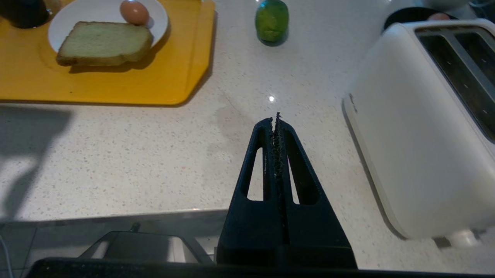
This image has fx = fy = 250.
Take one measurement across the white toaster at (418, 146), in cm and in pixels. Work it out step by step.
Actual size ≈ 24.6 cm
Opposite edges: (418, 21), (418, 238)
Size in the image = 238 - 21 = 217 px
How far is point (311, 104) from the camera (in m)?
0.424
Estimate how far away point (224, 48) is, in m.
0.476
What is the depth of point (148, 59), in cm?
44.9
